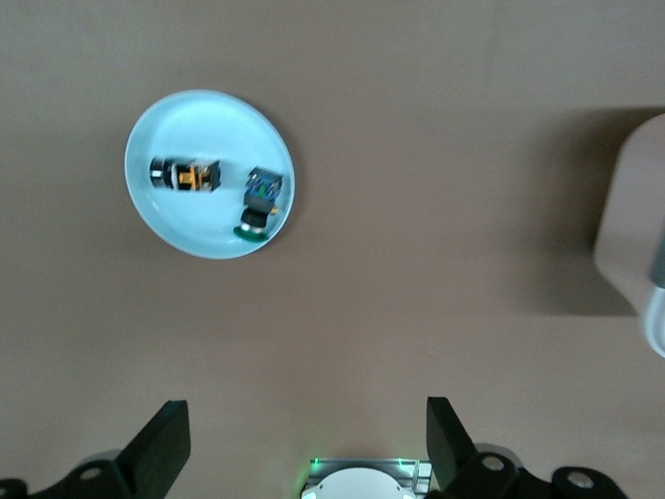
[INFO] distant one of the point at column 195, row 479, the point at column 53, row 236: the point at column 195, row 479
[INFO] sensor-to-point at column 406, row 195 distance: 459 mm
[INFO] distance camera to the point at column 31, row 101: 424 mm
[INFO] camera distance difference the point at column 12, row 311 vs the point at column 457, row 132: 102 mm
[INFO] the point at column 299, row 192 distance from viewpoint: 460 mm
